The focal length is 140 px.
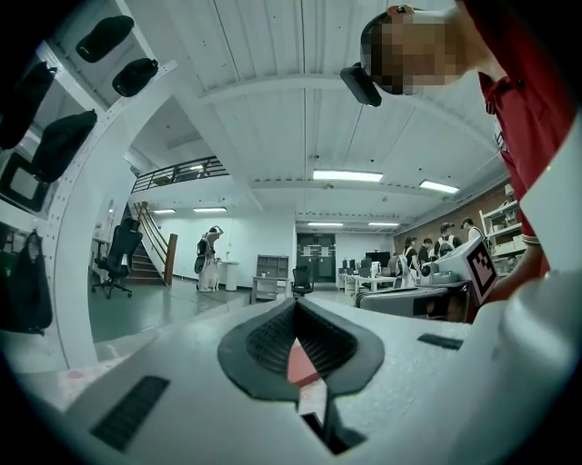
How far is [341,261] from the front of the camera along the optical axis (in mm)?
5035

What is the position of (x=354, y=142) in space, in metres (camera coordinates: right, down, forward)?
(0.982, -1.443, 1.892)

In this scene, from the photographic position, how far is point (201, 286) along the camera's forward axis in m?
2.779

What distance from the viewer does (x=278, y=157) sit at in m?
2.366

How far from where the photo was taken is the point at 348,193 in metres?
3.424

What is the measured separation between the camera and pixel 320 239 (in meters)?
5.263

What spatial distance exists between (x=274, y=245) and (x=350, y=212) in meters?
2.814

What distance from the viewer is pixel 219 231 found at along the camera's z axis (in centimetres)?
331.7

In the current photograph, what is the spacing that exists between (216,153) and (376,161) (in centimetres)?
279.6

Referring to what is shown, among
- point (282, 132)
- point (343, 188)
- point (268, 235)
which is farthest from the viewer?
point (268, 235)

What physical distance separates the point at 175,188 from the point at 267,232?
10.521 ft

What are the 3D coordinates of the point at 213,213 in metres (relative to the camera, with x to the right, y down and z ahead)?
(-2.736, -0.587, 4.291)

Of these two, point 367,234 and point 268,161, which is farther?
point 367,234

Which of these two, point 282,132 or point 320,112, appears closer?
point 320,112

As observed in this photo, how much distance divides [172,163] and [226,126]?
4035 mm

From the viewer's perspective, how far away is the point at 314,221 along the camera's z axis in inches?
190.13

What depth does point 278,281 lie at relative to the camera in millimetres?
3452
